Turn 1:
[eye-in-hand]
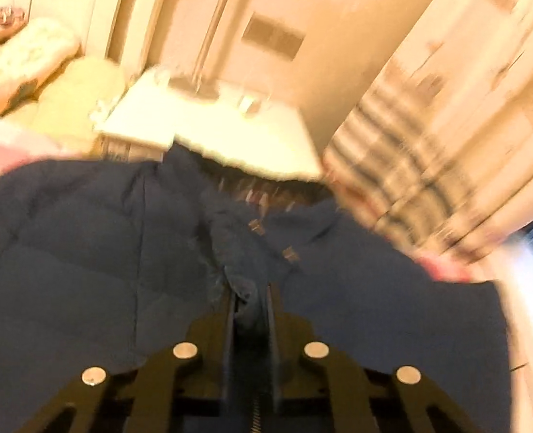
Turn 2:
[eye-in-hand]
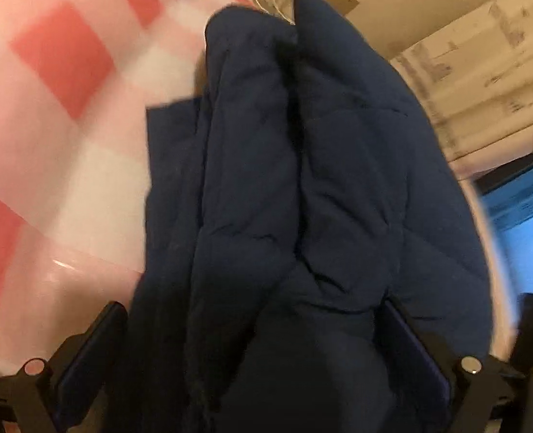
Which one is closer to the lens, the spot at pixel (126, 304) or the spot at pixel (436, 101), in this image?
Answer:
Between the spot at pixel (126, 304) and the spot at pixel (436, 101), the one closer to the camera is the spot at pixel (126, 304).
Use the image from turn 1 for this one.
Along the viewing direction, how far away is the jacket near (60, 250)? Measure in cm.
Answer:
Judging by eye, the jacket near (60, 250) is 17.1 cm from the camera.
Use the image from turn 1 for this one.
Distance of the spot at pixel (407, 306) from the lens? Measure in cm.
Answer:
The spot at pixel (407, 306) appears at a camera distance of 25.1 cm.
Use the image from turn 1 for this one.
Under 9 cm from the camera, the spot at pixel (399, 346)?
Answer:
No.
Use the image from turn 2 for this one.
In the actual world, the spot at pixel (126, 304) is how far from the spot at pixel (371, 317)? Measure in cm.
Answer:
Measured in 3D, the distance from the spot at pixel (126, 304) to the spot at pixel (371, 317) is 9.5 cm.
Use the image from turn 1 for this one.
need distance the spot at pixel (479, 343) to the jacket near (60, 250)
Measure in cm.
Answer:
Measured in 3D, the distance from the spot at pixel (479, 343) to the jacket near (60, 250) is 39.0 cm.
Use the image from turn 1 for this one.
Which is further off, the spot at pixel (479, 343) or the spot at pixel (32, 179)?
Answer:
Of the pair the spot at pixel (479, 343) and the spot at pixel (32, 179), the one farther out is the spot at pixel (479, 343).
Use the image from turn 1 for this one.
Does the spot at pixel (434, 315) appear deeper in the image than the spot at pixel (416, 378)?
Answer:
Yes.
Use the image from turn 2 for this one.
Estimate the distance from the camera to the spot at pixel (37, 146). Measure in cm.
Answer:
The distance between the lens and the spot at pixel (37, 146) is 7.7 cm.
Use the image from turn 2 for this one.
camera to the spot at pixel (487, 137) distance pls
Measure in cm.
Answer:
In camera coordinates, the spot at pixel (487, 137) has a depth of 62.8 cm.
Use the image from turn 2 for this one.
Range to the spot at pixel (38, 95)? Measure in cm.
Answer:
The depth at the spot at pixel (38, 95) is 7.8 cm.
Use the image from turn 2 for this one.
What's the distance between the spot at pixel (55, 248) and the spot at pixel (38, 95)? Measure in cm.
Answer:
The spot at pixel (55, 248) and the spot at pixel (38, 95) are 5.6 cm apart.
